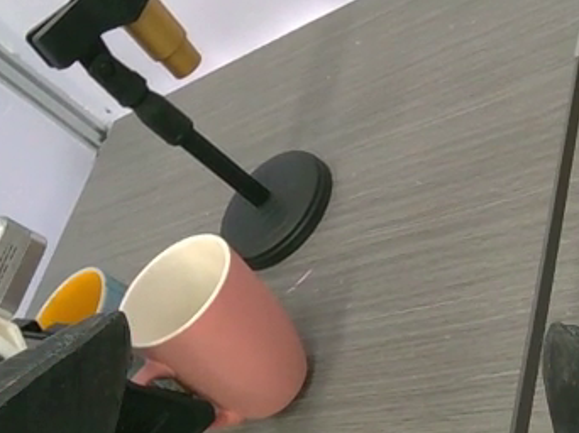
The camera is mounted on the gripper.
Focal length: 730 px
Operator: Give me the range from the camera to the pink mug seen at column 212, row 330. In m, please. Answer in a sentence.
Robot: Along the camera's viewing axis, the pink mug seen at column 212, row 330 is 0.404 m out.
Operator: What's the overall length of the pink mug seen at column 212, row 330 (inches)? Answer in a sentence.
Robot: The longest side of the pink mug seen at column 212, row 330 is approximately 4.8 in.
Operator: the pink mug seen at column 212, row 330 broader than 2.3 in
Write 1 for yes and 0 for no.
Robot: 1
